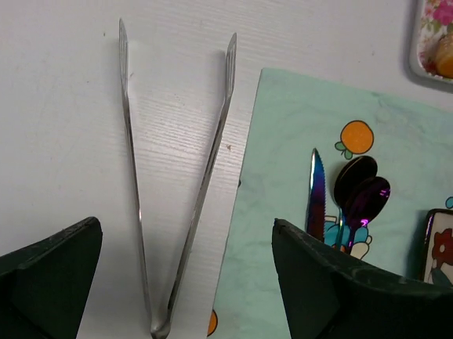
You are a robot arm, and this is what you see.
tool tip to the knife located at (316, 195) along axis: 0.106 meters.
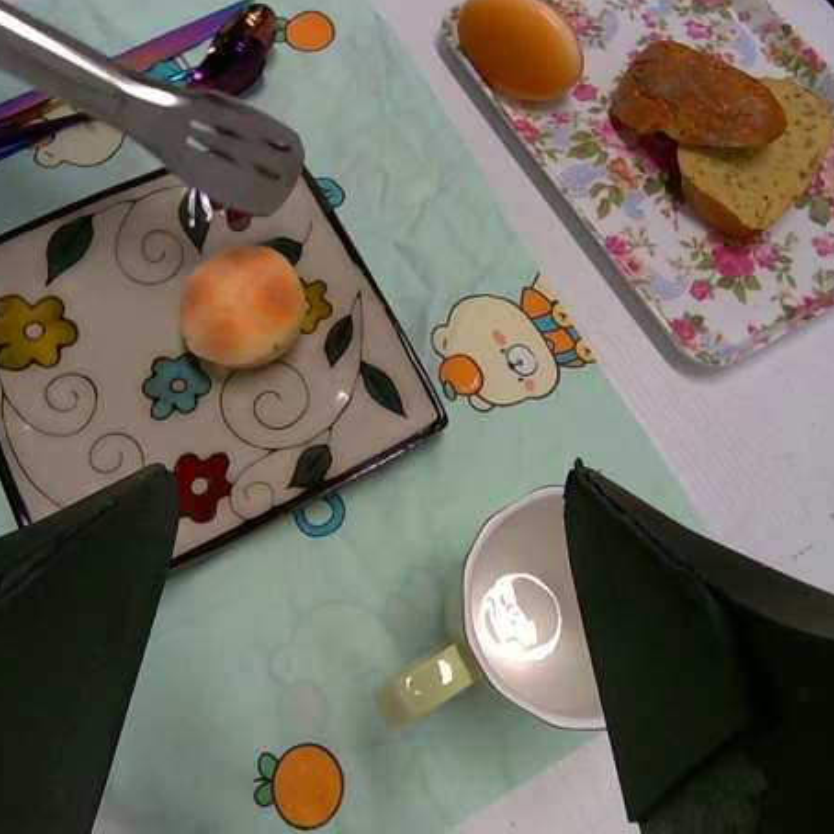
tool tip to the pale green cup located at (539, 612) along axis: 0.060 meters.
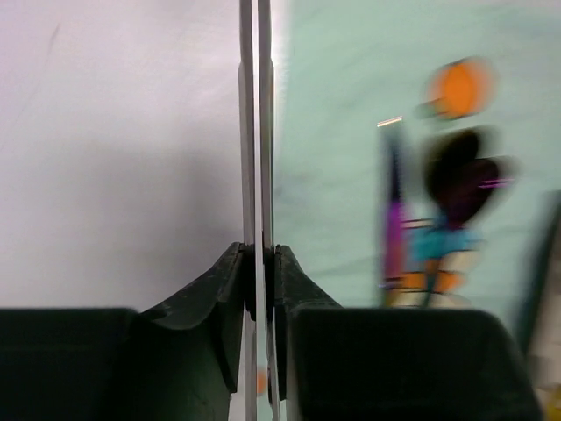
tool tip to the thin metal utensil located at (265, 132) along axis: 0.085 meters.
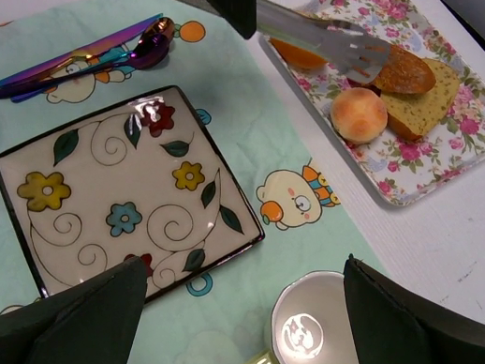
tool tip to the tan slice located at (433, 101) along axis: 0.304 meters.
